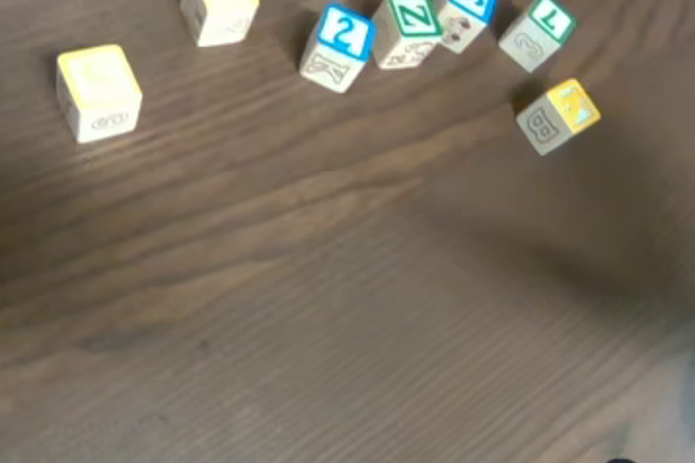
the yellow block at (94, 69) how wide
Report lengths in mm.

About 29mm.

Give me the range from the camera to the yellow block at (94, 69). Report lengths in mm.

Somewhere near 284mm.

